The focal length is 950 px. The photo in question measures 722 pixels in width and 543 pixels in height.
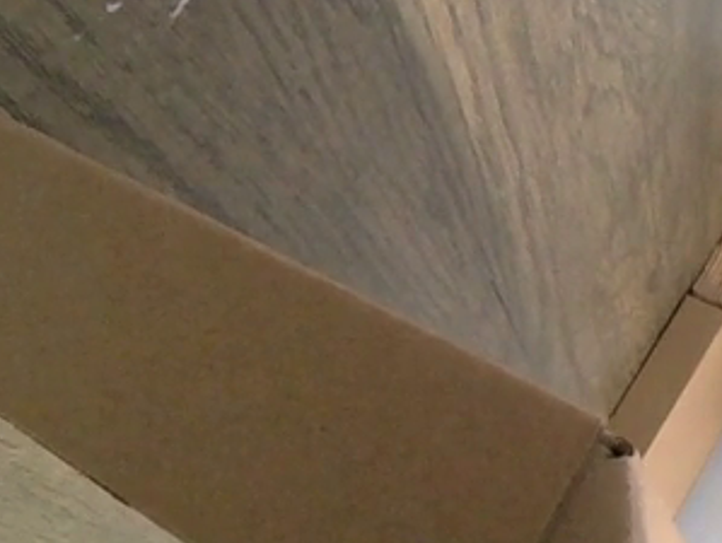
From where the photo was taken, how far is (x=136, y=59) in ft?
0.642

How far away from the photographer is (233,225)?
0.235 meters

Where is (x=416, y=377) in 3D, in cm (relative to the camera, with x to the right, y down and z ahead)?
(0.6, 1.1, 9.6)

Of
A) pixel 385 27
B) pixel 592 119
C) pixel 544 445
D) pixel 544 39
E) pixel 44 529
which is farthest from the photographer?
pixel 592 119

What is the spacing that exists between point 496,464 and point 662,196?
41.8 cm

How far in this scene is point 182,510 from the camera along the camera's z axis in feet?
0.323

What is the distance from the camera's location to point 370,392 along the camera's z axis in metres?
0.097

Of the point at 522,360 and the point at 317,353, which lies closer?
the point at 317,353

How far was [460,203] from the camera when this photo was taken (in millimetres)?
317

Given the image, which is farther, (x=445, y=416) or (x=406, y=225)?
(x=406, y=225)

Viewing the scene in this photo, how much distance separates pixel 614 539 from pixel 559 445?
0.010 metres

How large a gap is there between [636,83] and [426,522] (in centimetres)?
34.0

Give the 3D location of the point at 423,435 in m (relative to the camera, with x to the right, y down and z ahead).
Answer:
(0.006, 0.016, 0.093)

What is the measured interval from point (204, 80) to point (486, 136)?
0.418ft

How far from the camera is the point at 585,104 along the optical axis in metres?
0.363

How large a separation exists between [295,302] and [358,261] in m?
0.181

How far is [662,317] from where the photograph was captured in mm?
572

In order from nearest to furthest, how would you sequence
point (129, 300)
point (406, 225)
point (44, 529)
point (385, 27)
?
point (129, 300), point (44, 529), point (385, 27), point (406, 225)

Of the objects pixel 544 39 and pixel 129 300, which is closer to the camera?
pixel 129 300

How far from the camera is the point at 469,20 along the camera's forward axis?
0.918ft

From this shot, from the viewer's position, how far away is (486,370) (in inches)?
3.68

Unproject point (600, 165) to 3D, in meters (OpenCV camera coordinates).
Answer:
(0.102, -0.045, 0.398)

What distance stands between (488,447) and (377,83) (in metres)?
0.180
